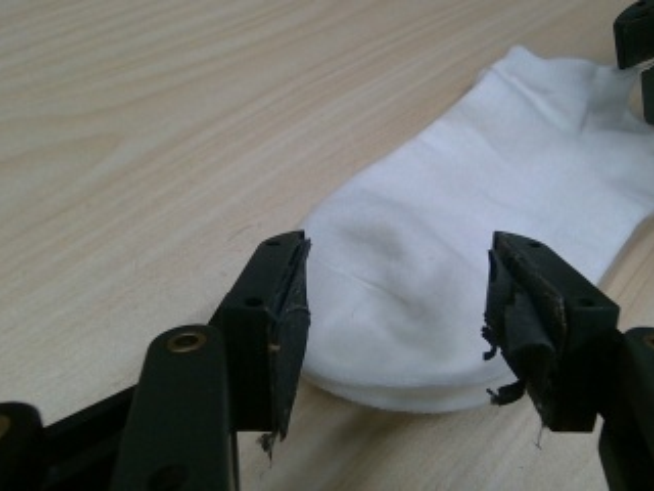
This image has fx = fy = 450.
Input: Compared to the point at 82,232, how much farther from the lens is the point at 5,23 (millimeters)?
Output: about 49 mm
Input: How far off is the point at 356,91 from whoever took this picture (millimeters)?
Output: about 190 mm
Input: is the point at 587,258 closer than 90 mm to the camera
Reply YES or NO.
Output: NO
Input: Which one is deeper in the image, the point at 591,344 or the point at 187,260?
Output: the point at 187,260
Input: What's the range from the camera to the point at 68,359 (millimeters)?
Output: about 121 mm
